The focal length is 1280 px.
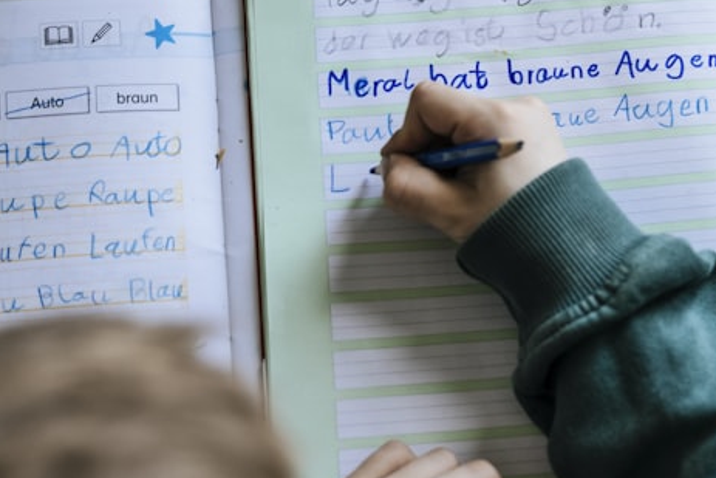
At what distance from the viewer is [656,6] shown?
2.40ft

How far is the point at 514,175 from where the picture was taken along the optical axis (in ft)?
2.25

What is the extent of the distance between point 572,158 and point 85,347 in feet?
1.07

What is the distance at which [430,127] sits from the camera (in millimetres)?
706

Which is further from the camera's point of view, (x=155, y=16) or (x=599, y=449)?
(x=155, y=16)

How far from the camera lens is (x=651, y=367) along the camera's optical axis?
644 mm

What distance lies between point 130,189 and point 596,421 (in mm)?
293

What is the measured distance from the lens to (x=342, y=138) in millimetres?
743

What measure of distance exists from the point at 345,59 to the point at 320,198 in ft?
0.27

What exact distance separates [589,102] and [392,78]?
0.38 feet

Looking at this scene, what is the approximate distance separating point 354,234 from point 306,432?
11 centimetres

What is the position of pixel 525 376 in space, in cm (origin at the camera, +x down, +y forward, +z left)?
(7, 68, -9)

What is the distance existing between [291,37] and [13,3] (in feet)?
0.54

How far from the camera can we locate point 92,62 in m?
0.76

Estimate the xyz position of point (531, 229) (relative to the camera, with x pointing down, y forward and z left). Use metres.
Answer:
(0.00, 0.67, -0.09)

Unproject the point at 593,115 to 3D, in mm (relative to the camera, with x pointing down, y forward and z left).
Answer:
(-71, 726, -134)

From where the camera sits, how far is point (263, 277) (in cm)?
74

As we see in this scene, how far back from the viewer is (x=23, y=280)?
748 millimetres

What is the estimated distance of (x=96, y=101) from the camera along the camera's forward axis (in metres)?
0.76
